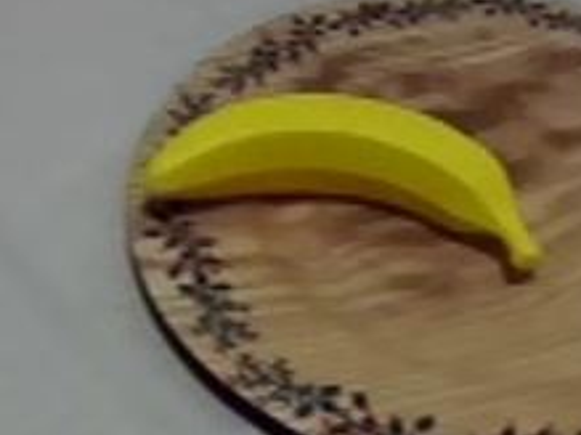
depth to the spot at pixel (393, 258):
38.2 cm.
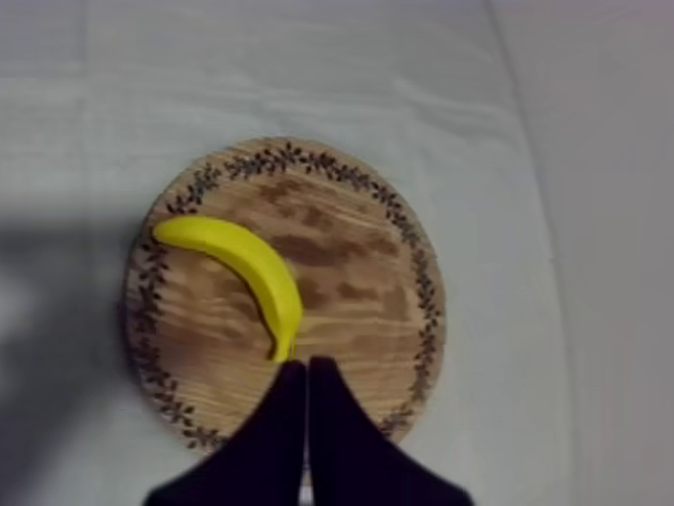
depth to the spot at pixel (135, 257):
37.3 cm.
